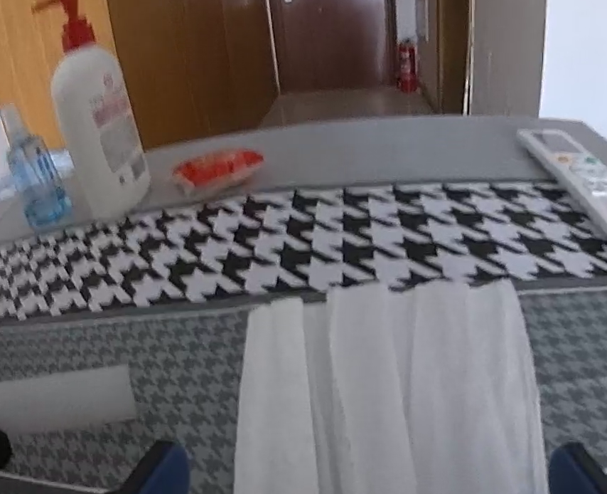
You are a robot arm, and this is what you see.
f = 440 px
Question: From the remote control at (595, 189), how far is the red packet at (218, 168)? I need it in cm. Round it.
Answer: 28 centimeters

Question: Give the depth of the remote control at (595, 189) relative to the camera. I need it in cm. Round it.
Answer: 25 centimeters

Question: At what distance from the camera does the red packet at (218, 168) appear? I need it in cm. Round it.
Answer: 34 centimeters

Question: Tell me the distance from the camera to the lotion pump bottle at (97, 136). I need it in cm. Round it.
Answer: 31 centimeters

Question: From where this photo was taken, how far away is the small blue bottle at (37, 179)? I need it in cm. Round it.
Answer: 37 centimeters

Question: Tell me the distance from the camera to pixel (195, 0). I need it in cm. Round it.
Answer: 185 centimeters

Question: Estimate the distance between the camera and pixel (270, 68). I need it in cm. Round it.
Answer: 345 centimeters

